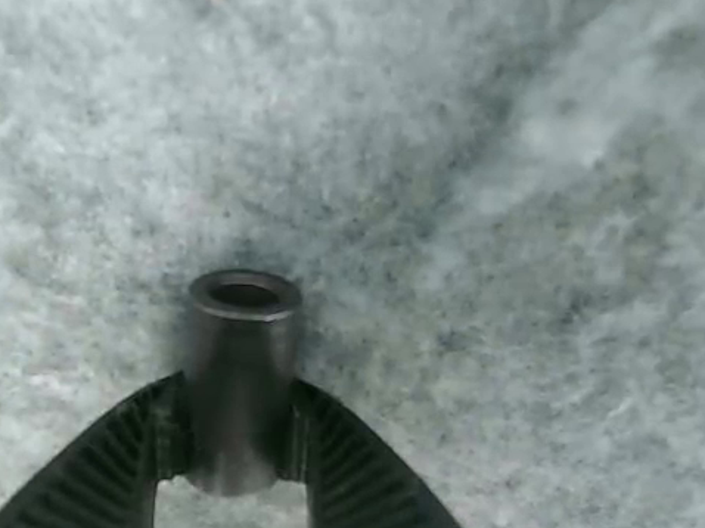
**how wide would u say the dark sleeve is
In centimeters, please.**
1.7 centimetres

**Sanity check: how long is the dark sleeve really, in centimeters?**
3.9 centimetres

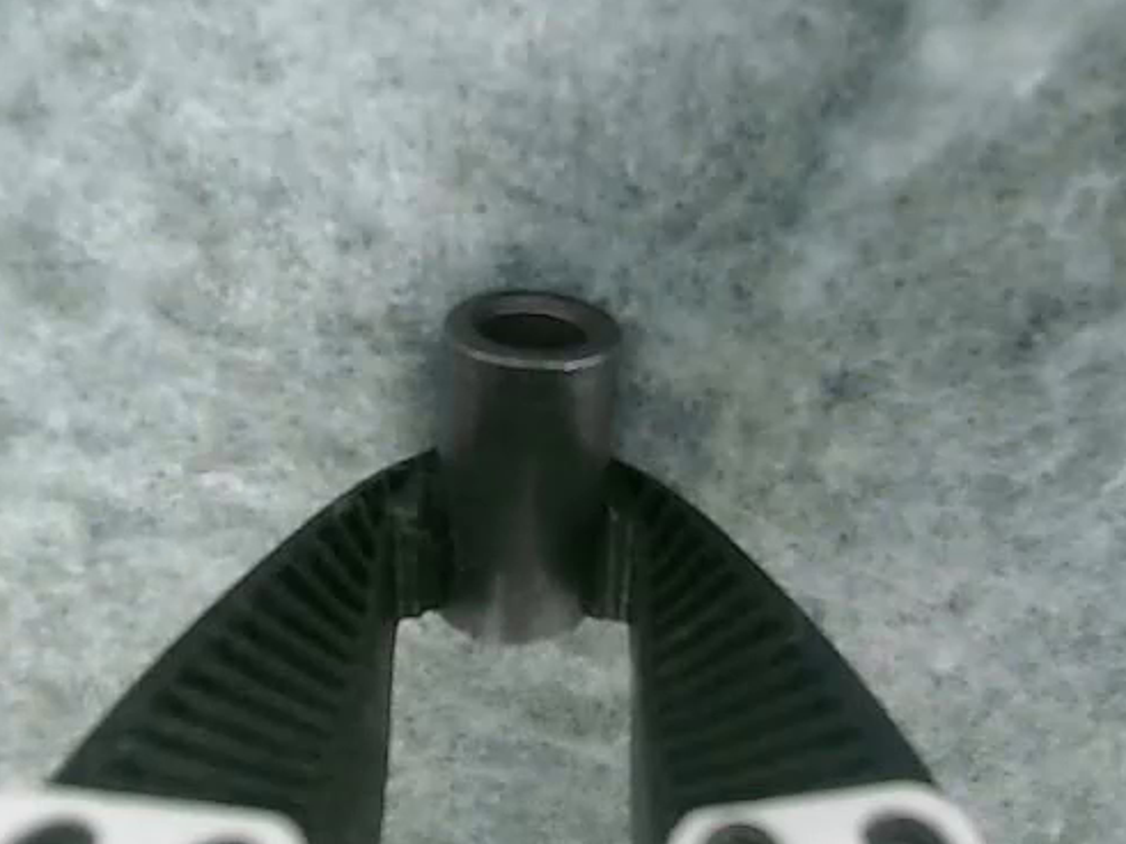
**how wide would u say the held sleeve is
In centimeters, please.**
1.7 centimetres

**Sanity check: how long is the held sleeve really, in centimeters?**
3.8 centimetres

